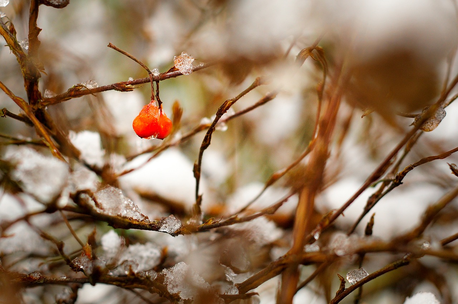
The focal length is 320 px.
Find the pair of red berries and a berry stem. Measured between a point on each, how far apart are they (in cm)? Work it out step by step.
Pair of red berries: at (152, 122), depth ~ 8.8 cm
Berry stem: at (145, 68), depth ~ 8.0 cm
Difference in the image plane ~ 1.3 cm
Depth difference = 8.8 - 8.0 = 0.8 cm
Total distance = sqrt(difference in the image plane**2 + depth difference**2) = sqrt(1.3**2 + 0.8**2) = 1.5 cm
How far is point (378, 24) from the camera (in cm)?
12.9
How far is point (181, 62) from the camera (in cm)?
8.2
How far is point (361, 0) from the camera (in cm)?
11.7
